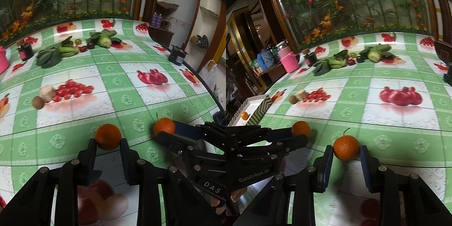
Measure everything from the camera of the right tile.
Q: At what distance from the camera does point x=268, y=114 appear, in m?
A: ~0.294m
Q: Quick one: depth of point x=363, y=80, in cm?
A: ~25.8cm
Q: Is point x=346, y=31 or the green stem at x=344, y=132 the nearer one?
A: the green stem at x=344, y=132
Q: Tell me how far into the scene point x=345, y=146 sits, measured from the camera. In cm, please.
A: ~11.1cm
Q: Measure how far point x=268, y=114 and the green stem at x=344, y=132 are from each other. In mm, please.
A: ~265mm
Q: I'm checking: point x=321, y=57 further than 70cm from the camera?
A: no
